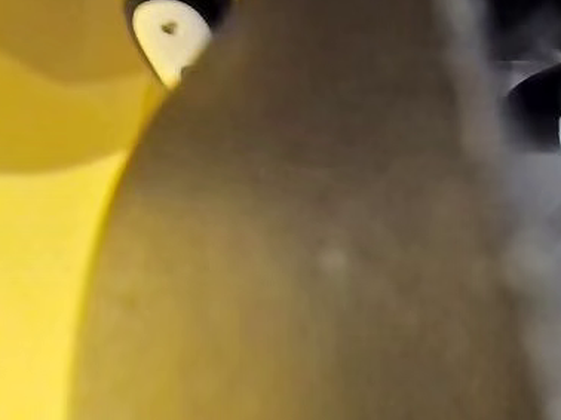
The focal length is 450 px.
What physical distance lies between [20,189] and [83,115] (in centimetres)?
2.2

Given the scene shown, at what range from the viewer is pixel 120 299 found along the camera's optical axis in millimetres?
74

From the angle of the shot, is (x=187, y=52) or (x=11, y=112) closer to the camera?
(x=187, y=52)

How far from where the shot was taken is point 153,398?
6.7cm

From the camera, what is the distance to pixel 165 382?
6.6 centimetres

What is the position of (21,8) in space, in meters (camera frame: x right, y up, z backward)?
(-0.059, 0.047, -0.116)

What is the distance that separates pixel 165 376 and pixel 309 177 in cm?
3.5

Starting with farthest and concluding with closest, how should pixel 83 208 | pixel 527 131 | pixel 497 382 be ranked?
pixel 83 208 → pixel 527 131 → pixel 497 382

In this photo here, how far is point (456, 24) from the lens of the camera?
0.051 metres

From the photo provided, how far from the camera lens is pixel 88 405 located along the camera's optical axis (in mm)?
78

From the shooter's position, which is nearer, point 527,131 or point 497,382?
point 497,382

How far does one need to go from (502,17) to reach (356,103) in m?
0.021

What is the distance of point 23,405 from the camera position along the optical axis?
103mm

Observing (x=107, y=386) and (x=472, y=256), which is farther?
(x=107, y=386)

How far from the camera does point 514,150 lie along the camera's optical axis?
0.062 metres

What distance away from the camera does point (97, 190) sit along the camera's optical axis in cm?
11.7

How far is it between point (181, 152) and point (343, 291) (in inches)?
1.27

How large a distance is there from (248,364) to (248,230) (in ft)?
0.054

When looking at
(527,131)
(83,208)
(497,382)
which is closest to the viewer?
(497,382)

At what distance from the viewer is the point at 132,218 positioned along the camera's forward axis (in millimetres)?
73

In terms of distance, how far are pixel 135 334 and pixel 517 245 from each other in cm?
5.7

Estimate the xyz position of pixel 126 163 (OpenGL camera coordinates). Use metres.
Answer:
(-0.024, 0.008, -0.078)

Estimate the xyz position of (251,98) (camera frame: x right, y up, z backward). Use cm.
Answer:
(-0.4, 1.5, -6.2)
